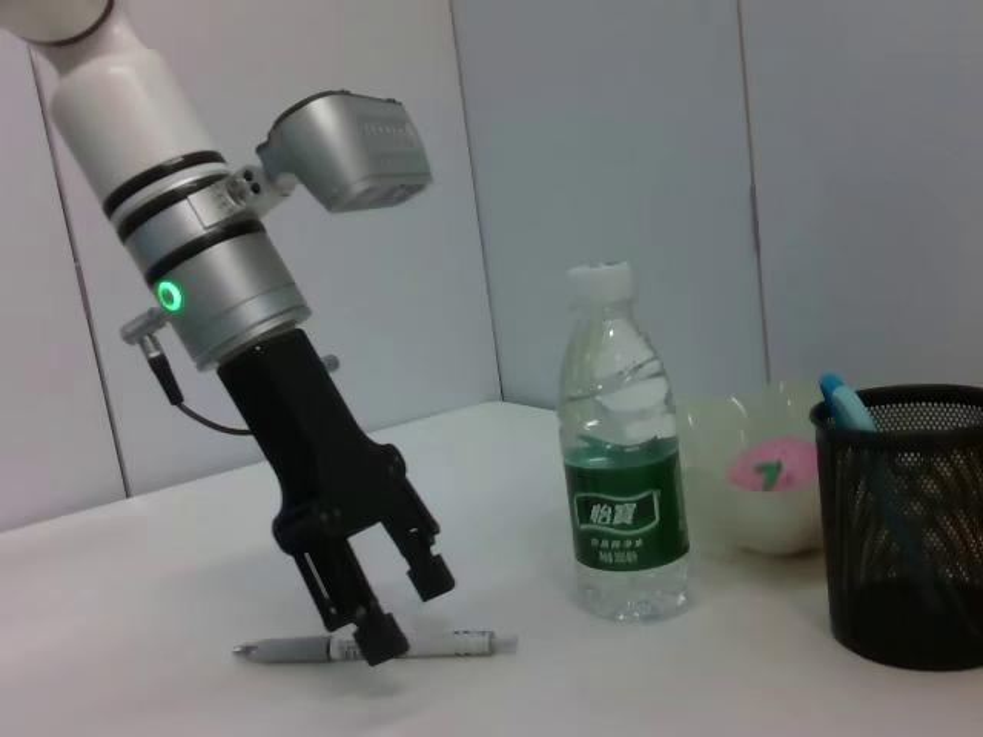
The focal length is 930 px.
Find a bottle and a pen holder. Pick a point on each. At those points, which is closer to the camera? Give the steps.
Bottle: at (619, 444), depth ≈ 44.7 cm
Pen holder: at (902, 484), depth ≈ 37.5 cm
Depths: 37.5 < 44.7
Closer: pen holder
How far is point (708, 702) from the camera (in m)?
0.39
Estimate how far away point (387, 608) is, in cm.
52.3
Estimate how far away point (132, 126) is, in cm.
39.2
